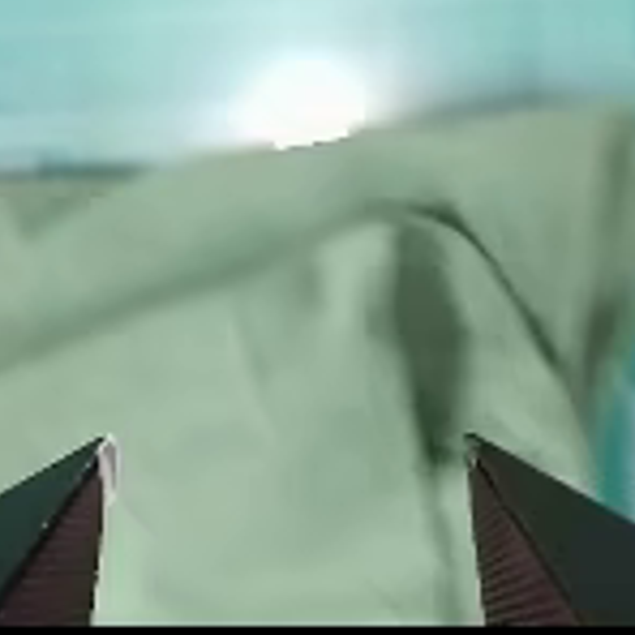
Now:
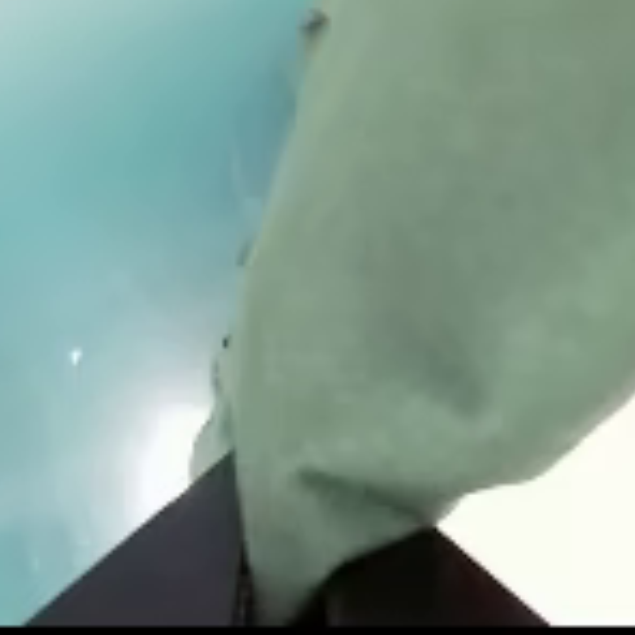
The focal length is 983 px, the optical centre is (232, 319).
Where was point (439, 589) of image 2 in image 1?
on the gripper
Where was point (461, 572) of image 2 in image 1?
on the gripper
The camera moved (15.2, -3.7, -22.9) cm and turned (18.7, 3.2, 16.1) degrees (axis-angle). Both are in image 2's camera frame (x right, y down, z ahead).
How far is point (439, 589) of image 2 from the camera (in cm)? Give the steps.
In image 1: it moves with the camera, so can't triangulate
Depth by eye ≈ 11.4 cm
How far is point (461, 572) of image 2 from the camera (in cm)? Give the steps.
In image 1: it moves with the camera, so can't triangulate
Depth by eye ≈ 11.8 cm
